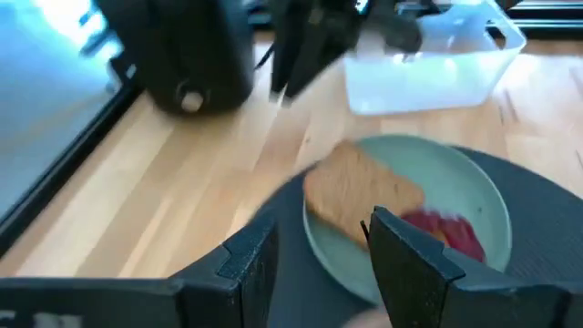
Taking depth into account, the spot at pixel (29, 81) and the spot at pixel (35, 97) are 28.3cm apart.
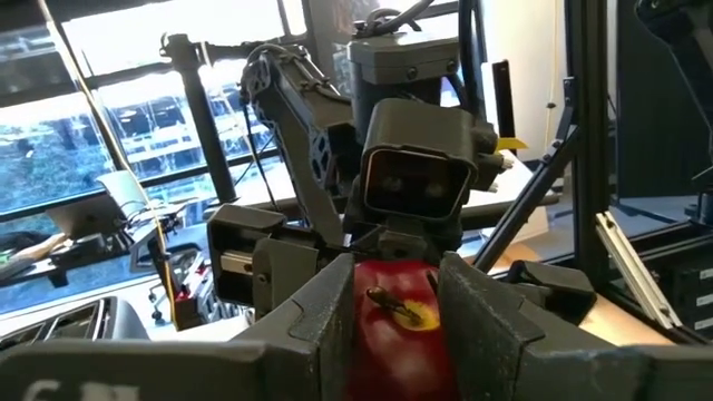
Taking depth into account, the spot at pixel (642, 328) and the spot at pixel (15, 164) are 304.4cm apart.
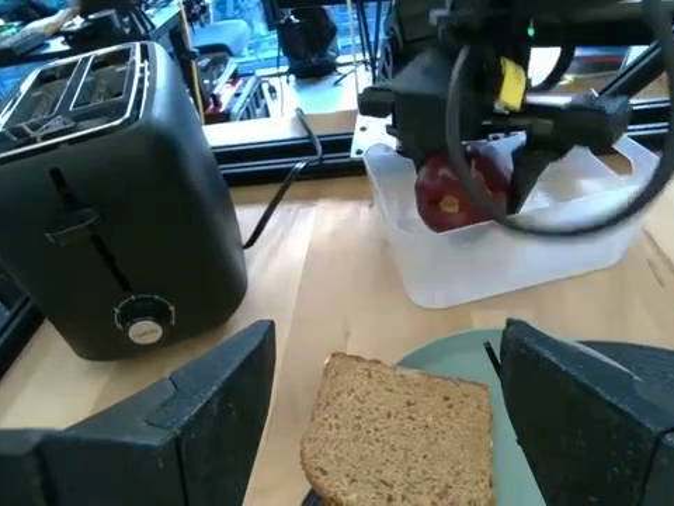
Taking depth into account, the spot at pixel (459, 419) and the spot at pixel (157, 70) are 32.9cm apart.
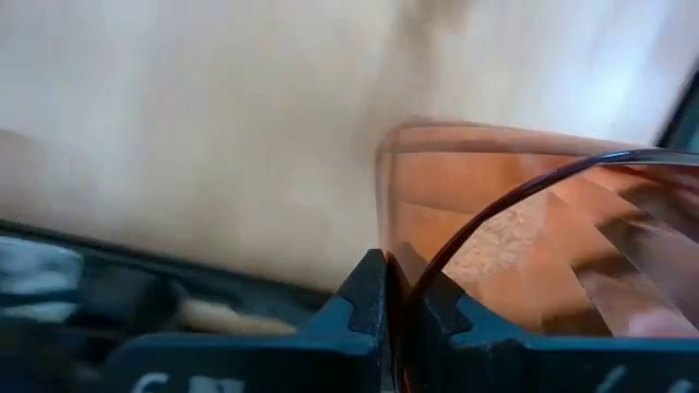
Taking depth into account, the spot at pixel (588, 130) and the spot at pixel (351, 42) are 20.1cm apart.
